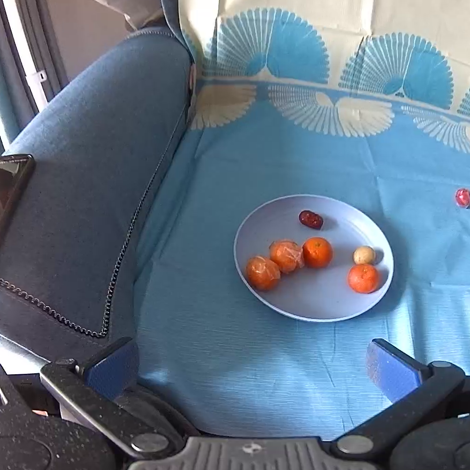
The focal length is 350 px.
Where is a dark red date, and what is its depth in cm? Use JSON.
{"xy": [307, 217], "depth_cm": 45.1}
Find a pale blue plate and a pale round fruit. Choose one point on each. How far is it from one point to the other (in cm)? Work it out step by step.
Pale blue plate: pixel (315, 296), depth ≈ 39.2 cm
Pale round fruit: pixel (365, 255), depth ≈ 40.9 cm
Gap across the image ≈ 7.9 cm
Depth gap = 40.9 - 39.2 = 1.7 cm
Straight-line distance = √(gap across the image² + depth gap²) = √(7.9² + 1.7²) = 8.1 cm
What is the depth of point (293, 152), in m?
0.569
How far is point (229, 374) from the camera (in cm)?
33.7
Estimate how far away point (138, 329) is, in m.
0.345
